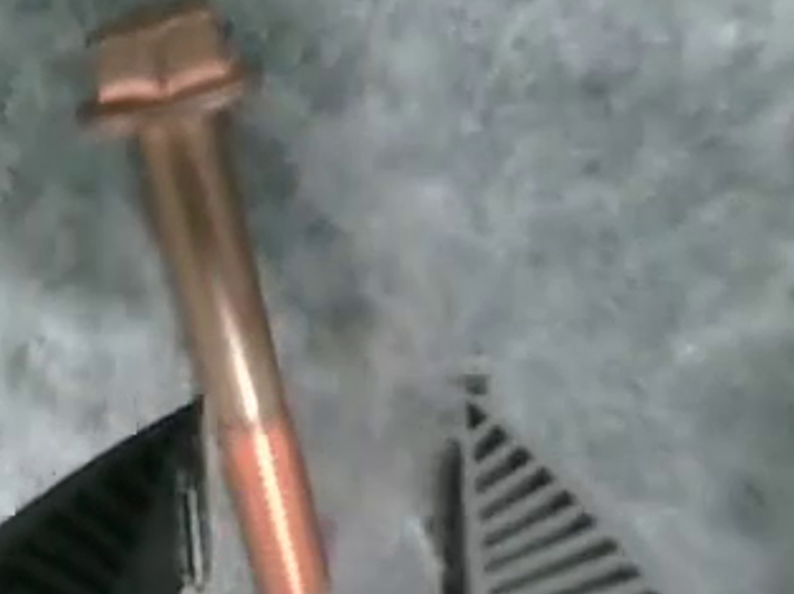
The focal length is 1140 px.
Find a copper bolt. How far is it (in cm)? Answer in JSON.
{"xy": [170, 77], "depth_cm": 12.3}
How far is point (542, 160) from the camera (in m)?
0.135
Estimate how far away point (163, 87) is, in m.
0.123
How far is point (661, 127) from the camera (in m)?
0.135
